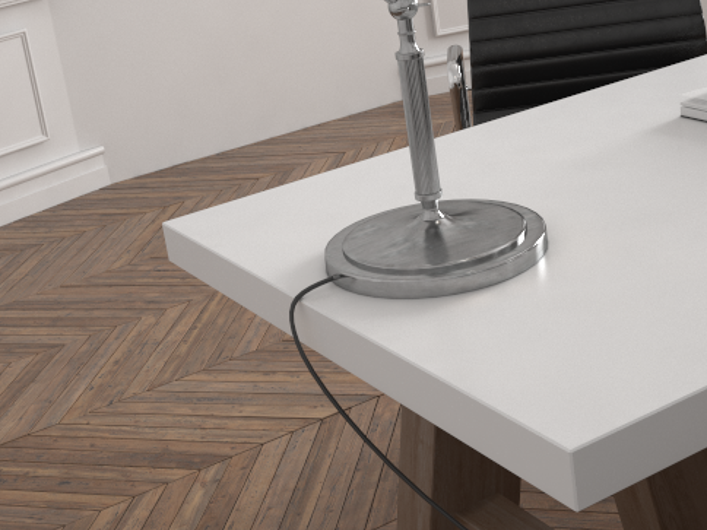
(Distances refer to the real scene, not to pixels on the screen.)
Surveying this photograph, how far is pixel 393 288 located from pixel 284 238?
11.4 inches

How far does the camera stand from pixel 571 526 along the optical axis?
91.7 inches

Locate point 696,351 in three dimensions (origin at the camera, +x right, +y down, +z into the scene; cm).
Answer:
(32, 8, 123)

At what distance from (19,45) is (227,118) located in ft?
2.90

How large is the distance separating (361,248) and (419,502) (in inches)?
24.7

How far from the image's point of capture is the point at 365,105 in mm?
5322

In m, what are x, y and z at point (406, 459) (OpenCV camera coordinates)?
(0.08, 0.30, 2.04)

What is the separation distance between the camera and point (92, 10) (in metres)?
4.64

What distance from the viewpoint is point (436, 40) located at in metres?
5.38

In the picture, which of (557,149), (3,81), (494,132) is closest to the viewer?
(557,149)

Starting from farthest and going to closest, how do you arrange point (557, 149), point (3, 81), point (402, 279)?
point (3, 81), point (557, 149), point (402, 279)

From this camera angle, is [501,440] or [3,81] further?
[3,81]

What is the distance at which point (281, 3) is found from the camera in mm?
5013

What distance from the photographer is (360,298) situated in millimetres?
1472

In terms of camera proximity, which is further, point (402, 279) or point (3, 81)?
point (3, 81)

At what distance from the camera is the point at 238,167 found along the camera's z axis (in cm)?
481

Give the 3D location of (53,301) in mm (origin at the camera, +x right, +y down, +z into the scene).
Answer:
(-868, 103, 3765)

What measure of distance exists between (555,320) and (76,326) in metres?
2.42

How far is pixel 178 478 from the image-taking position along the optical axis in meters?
2.70

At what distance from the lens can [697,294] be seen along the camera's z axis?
1349mm

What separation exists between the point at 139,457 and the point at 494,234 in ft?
4.92

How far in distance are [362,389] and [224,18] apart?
237 centimetres

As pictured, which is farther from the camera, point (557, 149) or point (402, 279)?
point (557, 149)
